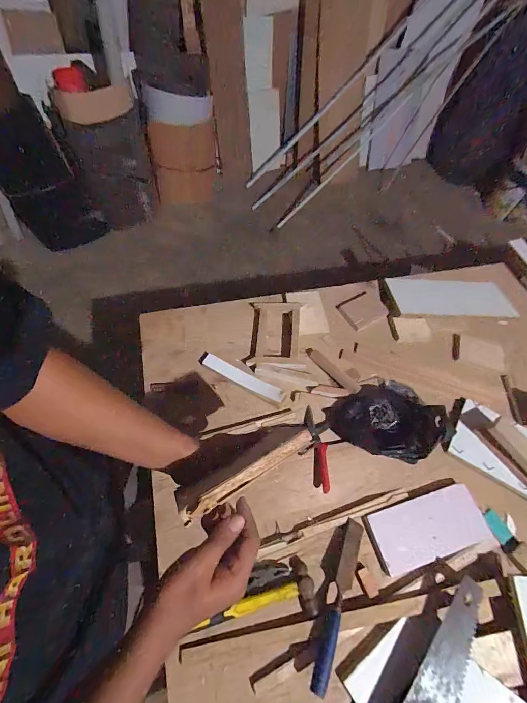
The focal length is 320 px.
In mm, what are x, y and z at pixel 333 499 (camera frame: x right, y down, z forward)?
(136, 289, 633)

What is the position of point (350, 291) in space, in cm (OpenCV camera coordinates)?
(23.3, -16.0, 87.2)

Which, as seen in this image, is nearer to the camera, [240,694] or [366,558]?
[240,694]

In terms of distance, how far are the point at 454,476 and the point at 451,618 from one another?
239 millimetres

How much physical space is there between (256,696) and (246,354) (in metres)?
0.594

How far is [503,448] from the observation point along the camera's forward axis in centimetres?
66.1

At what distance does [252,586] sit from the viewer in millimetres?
558

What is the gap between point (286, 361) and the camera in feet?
2.495

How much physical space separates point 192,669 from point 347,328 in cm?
71.7

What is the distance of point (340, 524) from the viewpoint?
2.016ft

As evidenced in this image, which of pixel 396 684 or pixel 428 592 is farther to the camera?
pixel 428 592

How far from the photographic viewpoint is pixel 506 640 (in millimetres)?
519

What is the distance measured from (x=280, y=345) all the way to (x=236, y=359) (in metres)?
0.113

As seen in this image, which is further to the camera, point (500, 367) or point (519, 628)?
point (500, 367)

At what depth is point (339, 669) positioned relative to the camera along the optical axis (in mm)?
519

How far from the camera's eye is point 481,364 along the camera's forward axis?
0.796 metres

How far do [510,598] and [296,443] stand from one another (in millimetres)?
496

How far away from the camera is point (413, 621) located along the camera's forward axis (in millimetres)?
534

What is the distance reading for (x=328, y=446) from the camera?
26.89 inches

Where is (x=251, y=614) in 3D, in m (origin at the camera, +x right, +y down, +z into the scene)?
(-0.021, 0.435, 0.537)

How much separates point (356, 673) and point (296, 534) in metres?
0.208
